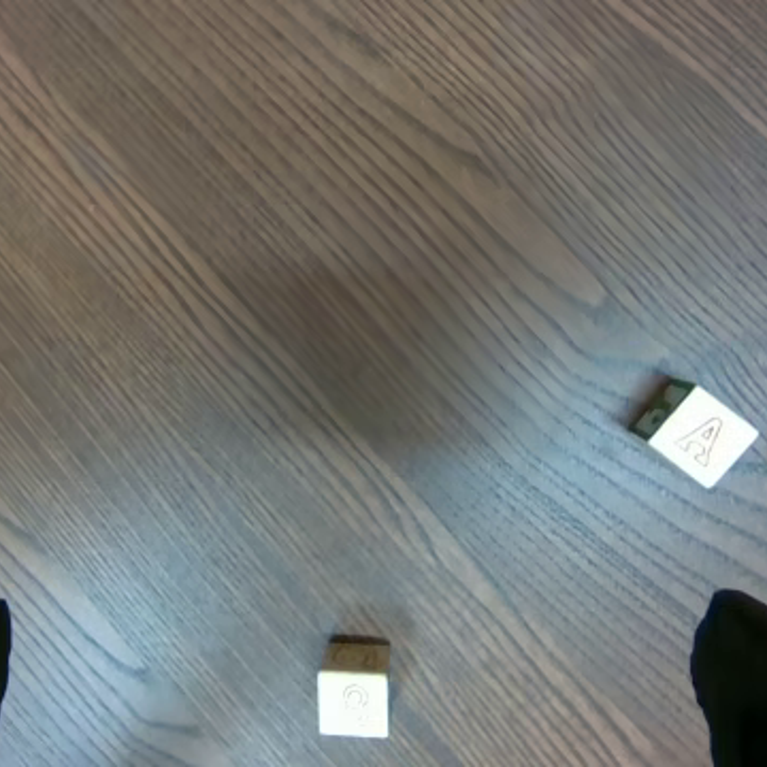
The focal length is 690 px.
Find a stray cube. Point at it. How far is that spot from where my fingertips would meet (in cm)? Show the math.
Where the fingertips would meet: pixel (317, 629), depth ≈ 9.5 cm
Stray cube: pixel (352, 678), depth ≈ 30.1 cm
Forward = object depth - fingertip depth = 30.1 - 9.5 = 20.6 cm
Right of the fingertips ≈ 1.3 cm
Down from the fingertips ≈ 9.4 cm
Straight-line distance = sqrt(forward^2 + right^2 + down^2) = sqrt(20.6^2 + 1.3^2 + 9.4^2) = 22.7 cm
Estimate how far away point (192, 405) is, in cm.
33.0
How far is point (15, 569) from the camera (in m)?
0.353
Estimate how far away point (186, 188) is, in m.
0.321
